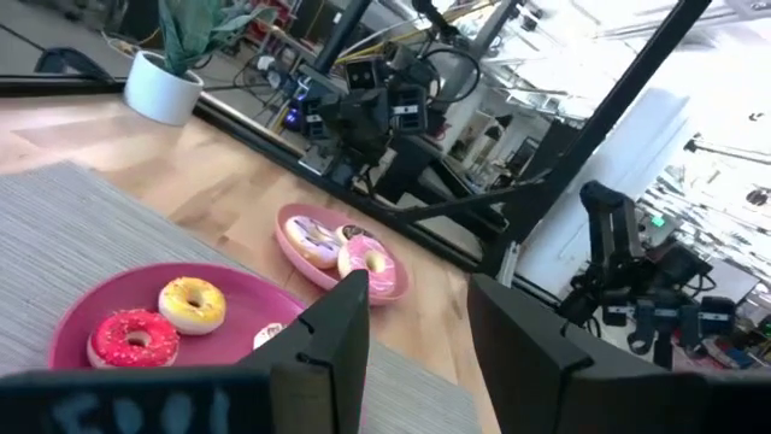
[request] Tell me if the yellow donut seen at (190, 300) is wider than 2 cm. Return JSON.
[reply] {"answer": true}
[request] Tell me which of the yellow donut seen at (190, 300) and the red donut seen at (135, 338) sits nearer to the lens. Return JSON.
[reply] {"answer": "red donut"}
